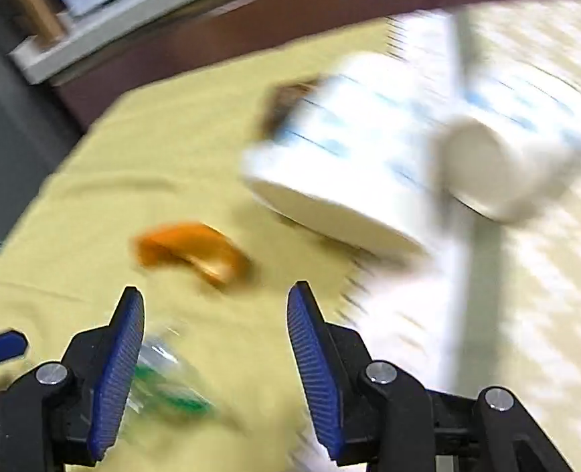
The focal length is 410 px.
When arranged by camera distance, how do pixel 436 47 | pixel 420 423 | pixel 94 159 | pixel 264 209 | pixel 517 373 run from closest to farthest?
pixel 420 423 < pixel 517 373 < pixel 264 209 < pixel 436 47 < pixel 94 159

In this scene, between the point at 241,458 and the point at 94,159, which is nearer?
the point at 241,458

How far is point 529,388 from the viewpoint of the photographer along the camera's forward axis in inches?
5.29

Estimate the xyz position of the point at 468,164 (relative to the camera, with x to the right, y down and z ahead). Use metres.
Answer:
(0.084, -0.031, 0.176)

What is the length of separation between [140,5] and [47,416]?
0.676 meters

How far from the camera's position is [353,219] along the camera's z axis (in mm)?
160

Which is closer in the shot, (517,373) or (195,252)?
(517,373)

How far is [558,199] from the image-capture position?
179 mm

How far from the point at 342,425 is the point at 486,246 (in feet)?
0.466

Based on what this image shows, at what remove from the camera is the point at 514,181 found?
160 millimetres

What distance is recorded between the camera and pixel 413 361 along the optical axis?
0.162 m

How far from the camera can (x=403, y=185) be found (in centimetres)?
15.4

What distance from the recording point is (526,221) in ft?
0.591

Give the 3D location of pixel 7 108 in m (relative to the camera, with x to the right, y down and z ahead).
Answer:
(-0.517, -0.229, 0.597)

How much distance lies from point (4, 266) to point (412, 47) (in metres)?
0.420

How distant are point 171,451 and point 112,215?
20.5 centimetres

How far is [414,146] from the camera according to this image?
0.522ft

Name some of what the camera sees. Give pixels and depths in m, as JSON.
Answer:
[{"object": "orange peel", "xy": [193, 255], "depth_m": 0.220}, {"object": "table", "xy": [75, 215], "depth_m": 0.331}]
